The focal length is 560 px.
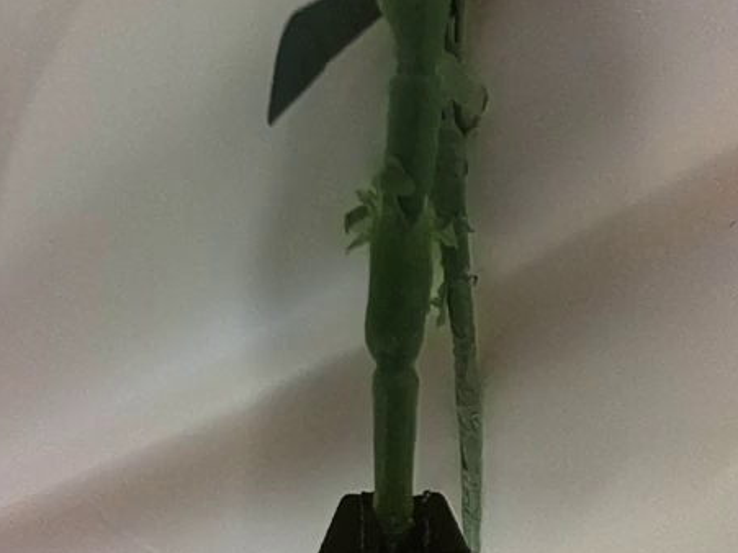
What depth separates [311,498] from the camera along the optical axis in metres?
0.137

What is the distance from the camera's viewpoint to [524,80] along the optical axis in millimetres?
111

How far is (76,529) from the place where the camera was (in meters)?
0.160

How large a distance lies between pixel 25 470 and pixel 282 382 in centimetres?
11.0

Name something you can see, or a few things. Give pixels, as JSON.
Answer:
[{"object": "thicker stem", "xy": [411, 167]}]

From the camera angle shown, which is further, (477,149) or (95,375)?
(95,375)

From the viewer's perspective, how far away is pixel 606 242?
11.2 cm

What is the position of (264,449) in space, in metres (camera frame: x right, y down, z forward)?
(-0.027, 0.044, 0.138)

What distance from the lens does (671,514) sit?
0.117 metres

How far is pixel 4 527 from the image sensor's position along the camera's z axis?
0.172 m

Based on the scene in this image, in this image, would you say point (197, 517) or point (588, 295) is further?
point (197, 517)

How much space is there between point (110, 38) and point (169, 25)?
20 millimetres

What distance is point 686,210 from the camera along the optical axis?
0.107 meters

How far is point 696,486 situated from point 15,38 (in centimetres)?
22.7

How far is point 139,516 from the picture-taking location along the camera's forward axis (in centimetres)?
15.2

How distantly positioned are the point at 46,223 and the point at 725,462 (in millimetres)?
190

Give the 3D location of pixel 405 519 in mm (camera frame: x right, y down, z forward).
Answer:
(6, 39, 86)
